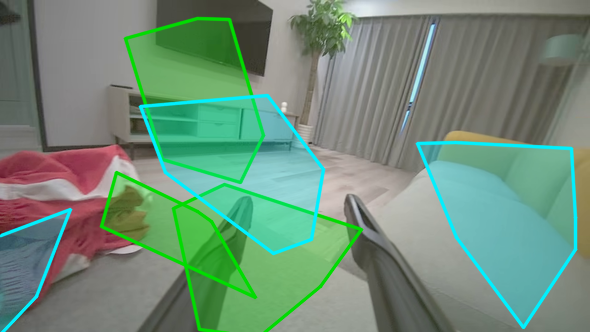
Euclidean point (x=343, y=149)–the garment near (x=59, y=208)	3.77m
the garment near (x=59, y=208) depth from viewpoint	0.21m
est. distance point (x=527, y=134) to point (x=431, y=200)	2.80m
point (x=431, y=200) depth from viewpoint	0.78m
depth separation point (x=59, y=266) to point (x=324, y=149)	3.64m
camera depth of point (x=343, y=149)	3.79m
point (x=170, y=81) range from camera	2.02m
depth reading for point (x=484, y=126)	2.68m
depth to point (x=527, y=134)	2.46m
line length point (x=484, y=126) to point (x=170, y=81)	3.48m
